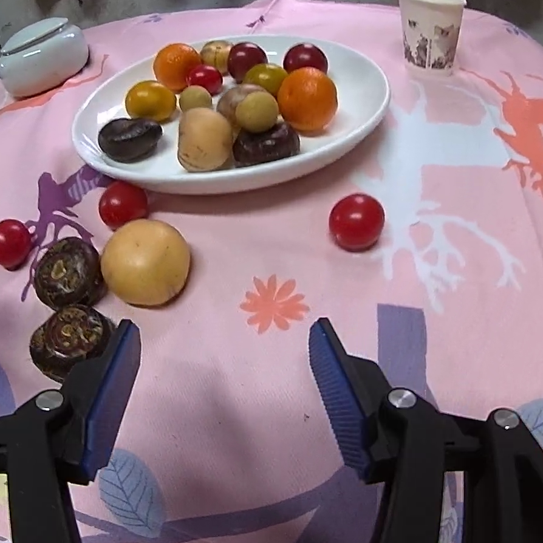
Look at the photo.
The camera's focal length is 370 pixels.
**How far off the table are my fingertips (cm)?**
4 centimeters.

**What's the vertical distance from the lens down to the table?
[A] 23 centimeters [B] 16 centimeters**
B

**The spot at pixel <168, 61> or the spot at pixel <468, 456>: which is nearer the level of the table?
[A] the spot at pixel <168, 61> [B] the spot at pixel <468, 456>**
A

